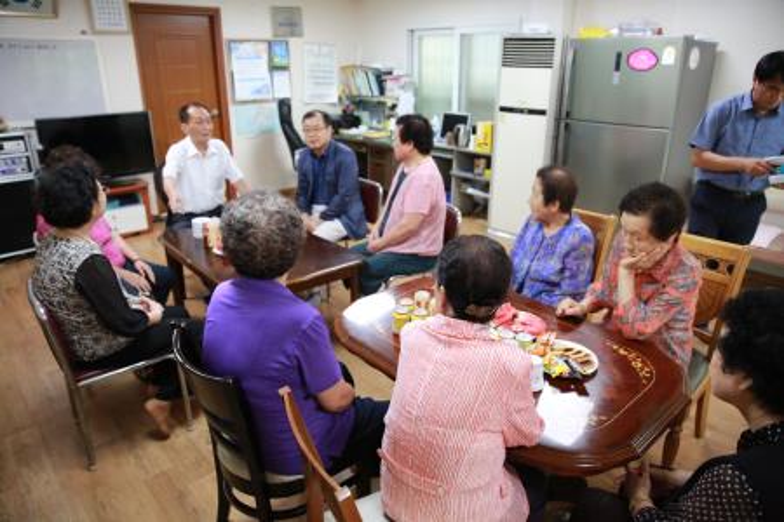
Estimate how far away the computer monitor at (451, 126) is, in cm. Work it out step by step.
Edge pixels: (441, 123), (468, 123)
True size: about 28.4 cm
Size in the image = 468 - 441 = 27 px
Focal length: about 530 px
Depth = focal length * true size / size in the image = 530 * 28.4 / 27 = 557.5 cm
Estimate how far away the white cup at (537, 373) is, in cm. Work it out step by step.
Edge pixels: (536, 355), (537, 392)
True size: about 9.3 cm
Size in the image = sqrt((537 - 536)^2 + (392 - 355)^2) = 37 px
Depth = focal length * true size / size in the image = 530 * 9.3 / 37 = 133.2 cm
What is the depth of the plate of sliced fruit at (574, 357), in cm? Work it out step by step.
Edge pixels: (554, 338), (597, 371)
True size: about 14.7 cm
Size in the image = sqrt((597 - 554)^2 + (371 - 338)^2) = 54 px
Depth = focal length * true size / size in the image = 530 * 14.7 / 54 = 144.3 cm
